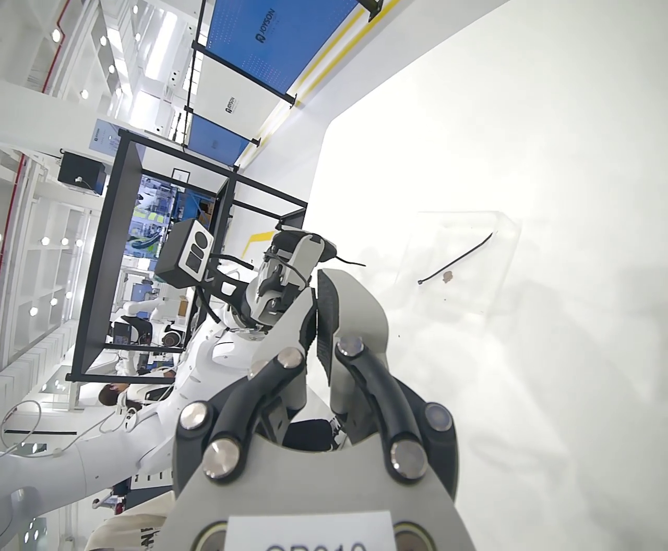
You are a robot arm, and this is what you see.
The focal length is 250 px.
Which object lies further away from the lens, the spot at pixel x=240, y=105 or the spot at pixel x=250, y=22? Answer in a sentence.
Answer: Seen from the camera, of the spot at pixel x=240, y=105 and the spot at pixel x=250, y=22 the further one is the spot at pixel x=240, y=105.
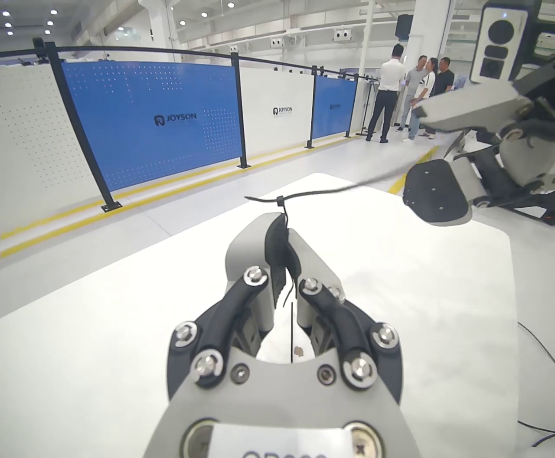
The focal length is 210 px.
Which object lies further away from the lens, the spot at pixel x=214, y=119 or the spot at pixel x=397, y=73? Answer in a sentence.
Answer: Seen from the camera, of the spot at pixel x=214, y=119 and the spot at pixel x=397, y=73 the further one is the spot at pixel x=397, y=73.
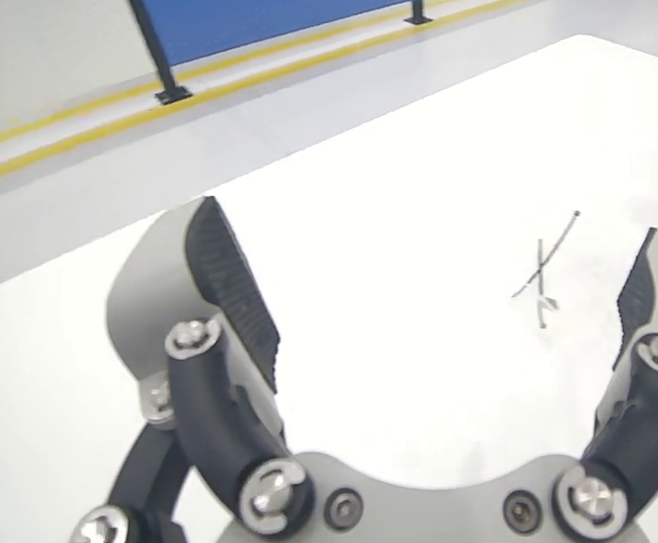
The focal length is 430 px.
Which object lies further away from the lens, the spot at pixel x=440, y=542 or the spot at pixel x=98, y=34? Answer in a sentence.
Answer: Seen from the camera, of the spot at pixel x=440, y=542 and the spot at pixel x=98, y=34 the further one is the spot at pixel x=98, y=34.
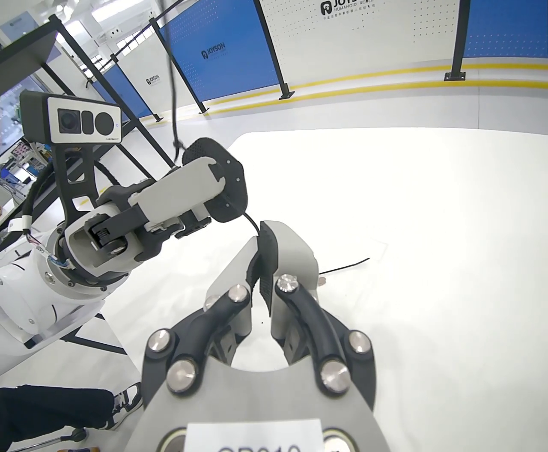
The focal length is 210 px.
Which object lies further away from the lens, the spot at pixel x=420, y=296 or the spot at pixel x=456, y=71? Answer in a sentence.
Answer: Seen from the camera, of the spot at pixel x=420, y=296 and the spot at pixel x=456, y=71 the further one is the spot at pixel x=456, y=71.
